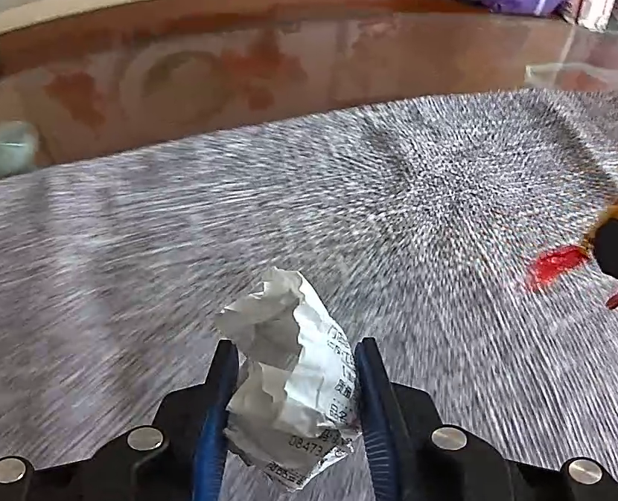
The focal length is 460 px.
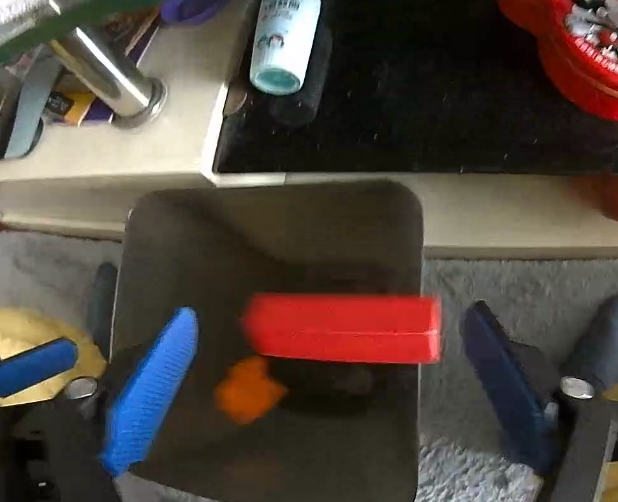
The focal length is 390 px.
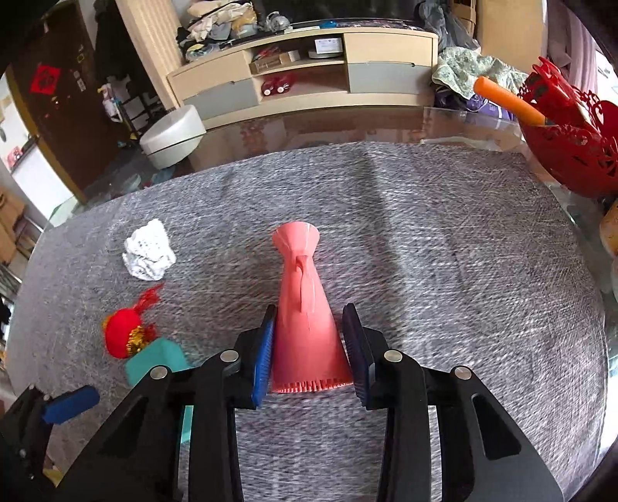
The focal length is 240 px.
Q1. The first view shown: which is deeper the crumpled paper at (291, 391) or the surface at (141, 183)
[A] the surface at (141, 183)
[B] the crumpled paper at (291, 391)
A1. A

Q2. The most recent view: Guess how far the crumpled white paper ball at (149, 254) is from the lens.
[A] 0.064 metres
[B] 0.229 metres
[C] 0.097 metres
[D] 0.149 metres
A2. D

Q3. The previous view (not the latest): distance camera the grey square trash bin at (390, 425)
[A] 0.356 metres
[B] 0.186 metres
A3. B

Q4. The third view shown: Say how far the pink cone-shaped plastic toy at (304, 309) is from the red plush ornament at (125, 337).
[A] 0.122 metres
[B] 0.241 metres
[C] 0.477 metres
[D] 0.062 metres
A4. A

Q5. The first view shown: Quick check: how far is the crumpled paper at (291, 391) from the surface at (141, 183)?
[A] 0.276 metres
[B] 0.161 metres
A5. B

